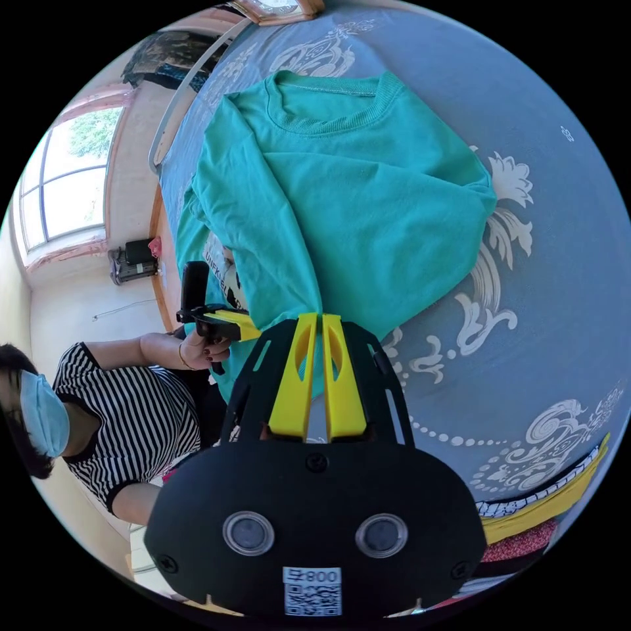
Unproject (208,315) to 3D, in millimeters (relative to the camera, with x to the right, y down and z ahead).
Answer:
(-177, -9, 266)

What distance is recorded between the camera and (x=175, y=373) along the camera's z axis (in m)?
0.532

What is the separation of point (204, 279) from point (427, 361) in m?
0.366

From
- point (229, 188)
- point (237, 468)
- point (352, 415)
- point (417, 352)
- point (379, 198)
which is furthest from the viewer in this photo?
point (229, 188)

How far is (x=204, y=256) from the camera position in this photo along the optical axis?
362 mm

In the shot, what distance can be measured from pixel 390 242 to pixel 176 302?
2970 mm

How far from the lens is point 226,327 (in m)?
0.240

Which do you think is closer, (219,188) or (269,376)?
(269,376)

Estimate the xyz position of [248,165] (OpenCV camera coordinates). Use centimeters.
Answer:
(-9.9, -22.3, 19.6)

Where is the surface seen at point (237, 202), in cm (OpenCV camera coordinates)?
(-11.7, -17.4, 22.2)

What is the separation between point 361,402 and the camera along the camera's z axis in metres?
0.068

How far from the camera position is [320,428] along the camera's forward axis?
309 millimetres

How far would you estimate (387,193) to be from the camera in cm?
13.5

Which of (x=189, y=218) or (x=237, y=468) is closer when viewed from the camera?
(x=237, y=468)

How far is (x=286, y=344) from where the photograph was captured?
93 mm

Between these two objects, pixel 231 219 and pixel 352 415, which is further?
pixel 231 219

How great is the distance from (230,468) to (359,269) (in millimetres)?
179

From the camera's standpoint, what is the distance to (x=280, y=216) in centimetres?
19.4

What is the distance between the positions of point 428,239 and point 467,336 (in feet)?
0.328

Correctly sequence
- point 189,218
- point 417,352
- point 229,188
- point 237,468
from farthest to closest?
point 189,218
point 229,188
point 417,352
point 237,468

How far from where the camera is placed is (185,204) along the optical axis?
1.133ft

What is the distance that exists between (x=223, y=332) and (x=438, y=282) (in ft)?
0.880

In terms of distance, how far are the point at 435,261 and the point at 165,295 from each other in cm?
362.3
